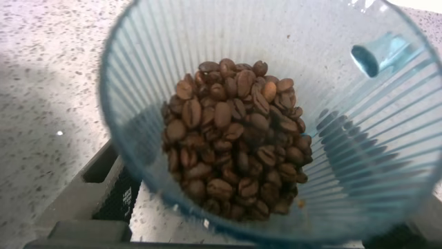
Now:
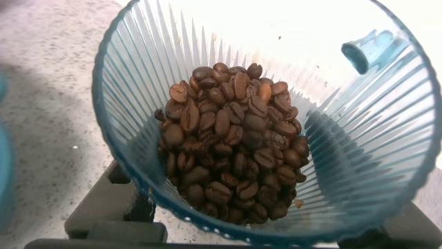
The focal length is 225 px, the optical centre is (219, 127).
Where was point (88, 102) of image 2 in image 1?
[65, 71]
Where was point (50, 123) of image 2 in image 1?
[19, 110]
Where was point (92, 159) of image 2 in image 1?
[85, 144]
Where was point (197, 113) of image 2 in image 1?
moved
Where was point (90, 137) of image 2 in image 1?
[77, 115]
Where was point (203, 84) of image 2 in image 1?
moved
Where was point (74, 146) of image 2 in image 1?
[57, 133]
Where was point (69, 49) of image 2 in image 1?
[28, 14]
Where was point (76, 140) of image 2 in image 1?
[58, 123]
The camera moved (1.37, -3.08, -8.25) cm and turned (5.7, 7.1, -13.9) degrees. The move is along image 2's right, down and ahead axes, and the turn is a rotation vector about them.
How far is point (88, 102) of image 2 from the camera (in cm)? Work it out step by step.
Same point in image 1: (65, 71)
Lens distortion: small
Corrected for the turn = (65, 71) rotated by (-5.7, -7.1, 13.9) degrees = (43, 49)
Shift in y = 49 - 102 = -53 px
Pixels from centre = 49 - 127 = -78 px
Depth = (focal length * move down - pixels from centre * move ahead) / shift = (225 * (-3.08) - (-78) * (-8.25)) / (-53) = (-693 - 643.5) / (-53) = -1336.5 / (-53) = 25.2 cm
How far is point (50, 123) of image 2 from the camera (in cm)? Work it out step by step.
Same point in image 1: (19, 110)
Lens distortion: small
Corrected for the turn = (19, 110) rotated by (-5.7, -7.1, 13.9) degrees = (-25, 75)
Shift in x = -25 - 50 = -75 px
Pixels from centre = -25 - 219 = -244 px
Depth = (focal length * move right - pixels from centre * move ahead) / shift = (225 * 1.37 - (-244) * (-8.25)) / (-75) = (308.25 - 2013) / (-75) = -1704.75 / (-75) = 22.7 cm
